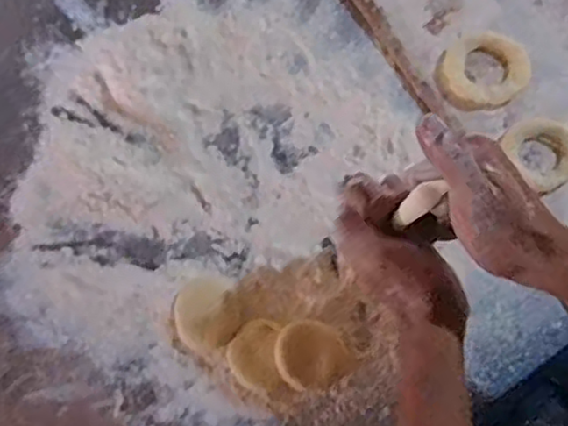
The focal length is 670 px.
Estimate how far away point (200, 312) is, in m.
0.525
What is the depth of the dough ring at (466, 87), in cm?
55.0
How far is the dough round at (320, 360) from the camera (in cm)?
51.8
